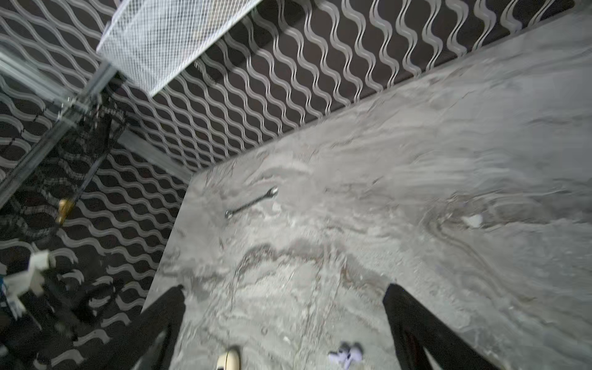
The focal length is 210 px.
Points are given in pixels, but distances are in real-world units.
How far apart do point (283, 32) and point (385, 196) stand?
38.5cm

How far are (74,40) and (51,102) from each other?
219 millimetres

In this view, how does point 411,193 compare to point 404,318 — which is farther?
point 411,193

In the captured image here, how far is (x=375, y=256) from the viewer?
33.1 cm

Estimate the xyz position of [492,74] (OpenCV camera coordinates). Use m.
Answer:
(0.369, -0.175, 0.366)

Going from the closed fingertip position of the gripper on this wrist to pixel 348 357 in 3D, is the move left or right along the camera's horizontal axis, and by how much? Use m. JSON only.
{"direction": "right", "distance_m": 0.090}

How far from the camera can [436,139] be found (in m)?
0.366

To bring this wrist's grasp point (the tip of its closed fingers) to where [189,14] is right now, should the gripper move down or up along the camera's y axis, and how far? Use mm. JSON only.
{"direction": "up", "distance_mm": 298}

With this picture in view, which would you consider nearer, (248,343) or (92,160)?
(248,343)

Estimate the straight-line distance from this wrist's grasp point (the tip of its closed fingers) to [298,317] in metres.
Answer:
0.310

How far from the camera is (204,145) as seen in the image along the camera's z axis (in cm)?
76.5

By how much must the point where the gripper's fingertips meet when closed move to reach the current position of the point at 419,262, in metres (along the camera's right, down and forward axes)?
(0.194, 0.061, 0.201)

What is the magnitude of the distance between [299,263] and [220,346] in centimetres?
22.2

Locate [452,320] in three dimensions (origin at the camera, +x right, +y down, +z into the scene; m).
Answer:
(0.203, 0.160, 0.250)

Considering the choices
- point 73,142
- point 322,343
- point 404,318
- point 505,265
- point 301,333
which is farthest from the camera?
point 73,142

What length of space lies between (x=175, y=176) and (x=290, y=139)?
0.558 meters

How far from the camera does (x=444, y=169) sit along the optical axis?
0.336 meters

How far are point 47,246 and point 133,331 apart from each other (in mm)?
742

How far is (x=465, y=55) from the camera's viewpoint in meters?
0.423

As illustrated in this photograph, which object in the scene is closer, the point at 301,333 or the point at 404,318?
the point at 404,318

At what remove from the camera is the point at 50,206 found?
55.4cm

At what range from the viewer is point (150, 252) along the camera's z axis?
28.71 inches

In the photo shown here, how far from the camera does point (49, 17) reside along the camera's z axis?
47.1cm

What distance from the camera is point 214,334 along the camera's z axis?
0.431 m

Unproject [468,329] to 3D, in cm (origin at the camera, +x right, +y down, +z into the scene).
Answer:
(21.4, 16.3, 24.0)

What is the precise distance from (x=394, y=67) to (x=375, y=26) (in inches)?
4.06

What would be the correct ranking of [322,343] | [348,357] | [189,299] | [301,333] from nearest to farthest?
[348,357]
[322,343]
[301,333]
[189,299]
